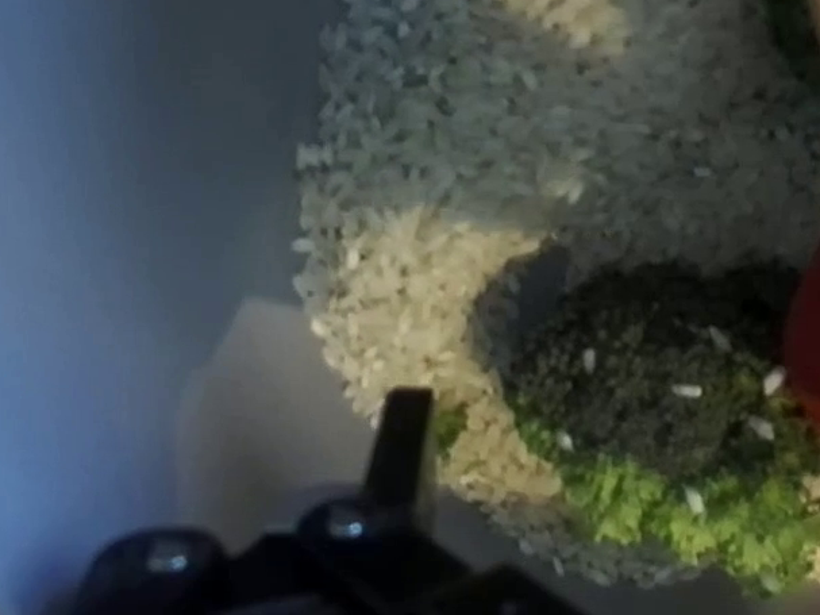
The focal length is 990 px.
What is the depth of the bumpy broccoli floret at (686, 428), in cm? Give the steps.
Real size ≈ 5.2 cm
Endpoints: (521, 433), (809, 426)
Size in pixels = √((809 - 521)² + (433 - 426)²) = 288 px
Depth = focal length · real size / size in pixels = 990 · 5.2 / 288 = 17.9 cm
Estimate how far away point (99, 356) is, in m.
0.12
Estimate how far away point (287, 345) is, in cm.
18.7
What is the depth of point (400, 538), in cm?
11.3
